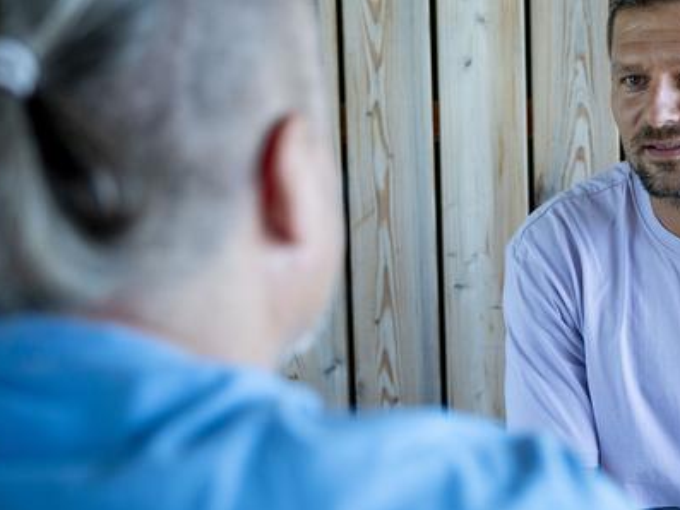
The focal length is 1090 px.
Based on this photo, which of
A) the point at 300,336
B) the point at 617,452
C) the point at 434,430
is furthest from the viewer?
the point at 617,452

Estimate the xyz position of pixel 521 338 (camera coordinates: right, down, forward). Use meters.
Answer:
(0.32, 0.14, 1.89)

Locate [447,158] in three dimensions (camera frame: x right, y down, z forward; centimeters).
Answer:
(23, -21, 233)

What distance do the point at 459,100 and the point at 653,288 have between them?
69cm

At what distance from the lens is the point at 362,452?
532 millimetres

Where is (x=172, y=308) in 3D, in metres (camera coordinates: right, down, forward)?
(-0.09, 0.03, 0.62)

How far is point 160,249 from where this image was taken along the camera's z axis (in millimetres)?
600

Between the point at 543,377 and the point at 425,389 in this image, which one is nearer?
the point at 543,377

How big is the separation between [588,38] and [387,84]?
432 mm

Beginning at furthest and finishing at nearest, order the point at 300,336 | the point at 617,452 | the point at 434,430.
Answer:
the point at 617,452 > the point at 300,336 > the point at 434,430

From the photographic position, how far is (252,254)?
25.4 inches

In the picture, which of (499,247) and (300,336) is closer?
(300,336)

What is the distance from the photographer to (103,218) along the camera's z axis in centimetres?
59

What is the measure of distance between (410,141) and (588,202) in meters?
0.53

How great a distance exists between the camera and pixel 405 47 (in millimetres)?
2312

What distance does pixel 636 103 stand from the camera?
6.22 ft

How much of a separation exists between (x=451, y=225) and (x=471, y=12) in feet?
1.48

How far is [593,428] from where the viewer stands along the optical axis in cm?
183

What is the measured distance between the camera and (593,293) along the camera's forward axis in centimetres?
184

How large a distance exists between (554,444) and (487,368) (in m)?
1.79

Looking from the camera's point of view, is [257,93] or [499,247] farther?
[499,247]

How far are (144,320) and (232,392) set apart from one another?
9 centimetres

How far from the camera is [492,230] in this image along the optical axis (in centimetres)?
234
